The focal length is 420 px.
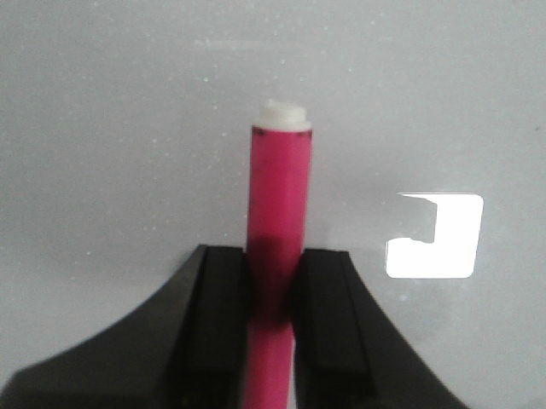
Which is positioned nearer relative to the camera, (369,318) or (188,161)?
(369,318)

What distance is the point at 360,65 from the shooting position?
111mm

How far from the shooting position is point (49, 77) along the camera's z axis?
0.11 meters

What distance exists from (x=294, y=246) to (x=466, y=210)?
0.06 meters

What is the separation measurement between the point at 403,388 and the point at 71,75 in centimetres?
10.4

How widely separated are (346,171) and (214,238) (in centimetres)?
4.3

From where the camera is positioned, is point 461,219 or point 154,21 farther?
point 461,219

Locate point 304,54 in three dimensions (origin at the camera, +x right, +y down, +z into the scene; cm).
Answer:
(0.8, -3.4, 10.9)

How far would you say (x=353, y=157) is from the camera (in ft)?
0.39

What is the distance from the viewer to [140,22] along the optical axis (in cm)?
10.6

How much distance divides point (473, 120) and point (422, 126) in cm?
1.4

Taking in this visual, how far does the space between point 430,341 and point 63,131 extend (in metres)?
0.13

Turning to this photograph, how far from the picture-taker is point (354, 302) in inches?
3.57

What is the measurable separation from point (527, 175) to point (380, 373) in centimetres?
8.2

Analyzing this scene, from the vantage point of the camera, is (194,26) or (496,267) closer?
(194,26)

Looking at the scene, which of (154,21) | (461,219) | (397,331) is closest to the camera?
(397,331)

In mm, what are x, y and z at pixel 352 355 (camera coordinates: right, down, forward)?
(14, 30, 75)

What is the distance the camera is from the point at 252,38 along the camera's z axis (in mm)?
107

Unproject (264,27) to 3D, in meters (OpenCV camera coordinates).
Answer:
(-0.002, -0.040, 0.107)

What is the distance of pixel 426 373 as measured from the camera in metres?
0.07

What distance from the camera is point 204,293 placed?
0.304ft

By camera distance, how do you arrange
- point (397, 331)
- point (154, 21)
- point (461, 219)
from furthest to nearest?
point (461, 219) > point (154, 21) > point (397, 331)

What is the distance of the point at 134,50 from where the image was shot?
0.352 ft
